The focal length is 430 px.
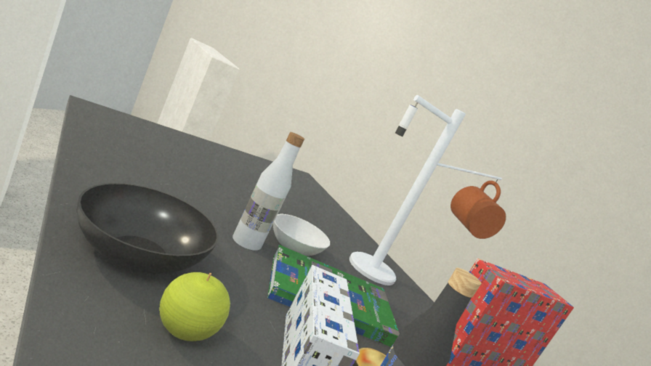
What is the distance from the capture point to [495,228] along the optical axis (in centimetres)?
98.6

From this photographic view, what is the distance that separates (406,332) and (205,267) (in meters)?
0.35

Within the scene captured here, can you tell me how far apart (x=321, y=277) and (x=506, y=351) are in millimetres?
302

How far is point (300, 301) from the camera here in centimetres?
61.5

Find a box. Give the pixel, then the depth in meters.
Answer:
(320, 323), 0.507 meters

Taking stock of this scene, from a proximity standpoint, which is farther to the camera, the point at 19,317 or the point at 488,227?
the point at 19,317

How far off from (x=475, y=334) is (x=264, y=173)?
1.439 ft

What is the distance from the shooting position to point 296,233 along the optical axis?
954mm

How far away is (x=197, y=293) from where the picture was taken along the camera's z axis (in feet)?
1.62

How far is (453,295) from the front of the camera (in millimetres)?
460

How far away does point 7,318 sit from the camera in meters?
1.35

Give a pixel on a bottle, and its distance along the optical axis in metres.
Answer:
(268, 197), 0.785 metres

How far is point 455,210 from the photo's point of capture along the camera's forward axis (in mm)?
1030

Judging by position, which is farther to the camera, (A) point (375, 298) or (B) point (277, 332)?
(A) point (375, 298)

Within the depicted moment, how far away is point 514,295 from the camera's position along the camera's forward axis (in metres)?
0.60

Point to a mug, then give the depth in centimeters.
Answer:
(479, 210), 95.4 centimeters

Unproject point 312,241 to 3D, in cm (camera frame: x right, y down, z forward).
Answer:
(-3.0, 12.9, 94.6)

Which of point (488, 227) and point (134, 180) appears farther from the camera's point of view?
point (488, 227)

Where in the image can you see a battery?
[406,120]

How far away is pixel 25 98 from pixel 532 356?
1.64m

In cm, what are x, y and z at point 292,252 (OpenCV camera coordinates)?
(-6.4, 13.4, 82.9)
